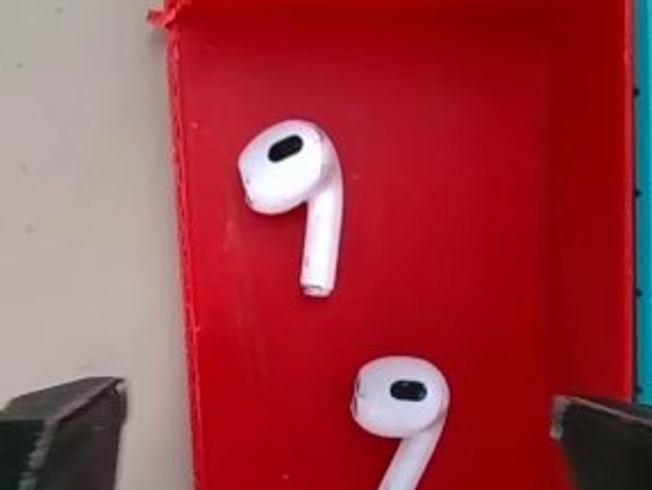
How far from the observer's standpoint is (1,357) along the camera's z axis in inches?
6.54

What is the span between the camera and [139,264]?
0.558 feet

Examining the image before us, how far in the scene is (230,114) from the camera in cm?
17.0

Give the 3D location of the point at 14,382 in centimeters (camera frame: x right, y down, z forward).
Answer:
(-5.9, 2.6, 16.6)

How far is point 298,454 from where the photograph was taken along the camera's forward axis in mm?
170

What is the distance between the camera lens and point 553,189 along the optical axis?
0.581ft

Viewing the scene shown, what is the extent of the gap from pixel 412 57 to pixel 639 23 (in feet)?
0.13

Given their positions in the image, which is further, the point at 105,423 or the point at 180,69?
the point at 180,69

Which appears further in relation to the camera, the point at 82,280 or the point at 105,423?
the point at 82,280

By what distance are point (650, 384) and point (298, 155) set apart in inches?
3.09

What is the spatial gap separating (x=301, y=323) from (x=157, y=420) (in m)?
0.03

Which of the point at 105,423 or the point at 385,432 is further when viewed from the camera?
the point at 385,432

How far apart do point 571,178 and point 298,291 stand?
0.05 meters

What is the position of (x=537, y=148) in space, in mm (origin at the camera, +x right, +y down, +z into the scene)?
(40, -18, 178)

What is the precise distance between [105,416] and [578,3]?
4.53 inches

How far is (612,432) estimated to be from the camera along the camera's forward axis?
91 mm

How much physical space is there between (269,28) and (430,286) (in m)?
0.06

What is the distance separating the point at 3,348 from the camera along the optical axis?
0.545ft

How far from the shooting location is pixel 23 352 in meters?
0.17

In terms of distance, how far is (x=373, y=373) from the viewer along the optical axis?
167mm

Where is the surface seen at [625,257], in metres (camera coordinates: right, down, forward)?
(0.049, 0.002, 0.152)
